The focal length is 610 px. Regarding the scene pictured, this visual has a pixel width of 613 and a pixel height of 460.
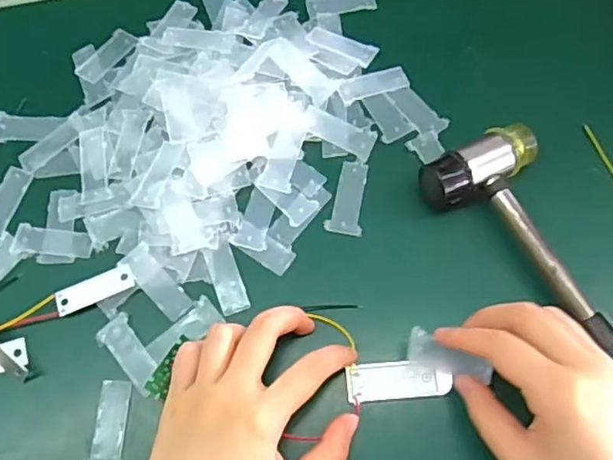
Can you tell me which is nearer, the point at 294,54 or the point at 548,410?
the point at 548,410

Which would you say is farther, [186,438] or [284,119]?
[284,119]

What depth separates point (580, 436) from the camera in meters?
0.252

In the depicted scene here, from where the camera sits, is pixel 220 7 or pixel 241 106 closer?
pixel 241 106

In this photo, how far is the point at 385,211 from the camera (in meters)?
0.377

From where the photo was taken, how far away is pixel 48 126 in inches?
15.81

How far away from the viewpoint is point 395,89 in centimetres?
40.3

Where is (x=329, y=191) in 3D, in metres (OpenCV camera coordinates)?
(0.015, -0.024, 0.381)

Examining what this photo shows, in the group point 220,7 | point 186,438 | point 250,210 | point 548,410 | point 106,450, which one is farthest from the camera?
point 220,7

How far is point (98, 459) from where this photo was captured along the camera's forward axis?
0.332m

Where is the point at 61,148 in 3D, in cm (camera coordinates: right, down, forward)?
(-15.8, -5.2, 39.3)

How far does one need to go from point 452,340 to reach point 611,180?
0.163 meters

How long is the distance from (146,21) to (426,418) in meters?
0.318

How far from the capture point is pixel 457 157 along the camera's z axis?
0.352 metres

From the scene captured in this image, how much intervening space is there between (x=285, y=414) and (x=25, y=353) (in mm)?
163

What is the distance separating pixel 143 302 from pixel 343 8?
24.5 cm

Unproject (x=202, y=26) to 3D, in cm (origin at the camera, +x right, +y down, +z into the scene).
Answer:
(-7.2, -14.1, 42.4)

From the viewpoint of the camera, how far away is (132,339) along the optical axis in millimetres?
351

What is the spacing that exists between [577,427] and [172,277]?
227 millimetres

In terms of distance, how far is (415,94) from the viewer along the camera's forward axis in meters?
0.401

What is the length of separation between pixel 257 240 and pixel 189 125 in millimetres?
83

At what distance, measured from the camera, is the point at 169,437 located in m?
0.311

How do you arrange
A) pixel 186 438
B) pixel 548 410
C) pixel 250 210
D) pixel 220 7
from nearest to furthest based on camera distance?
pixel 548 410, pixel 186 438, pixel 250 210, pixel 220 7
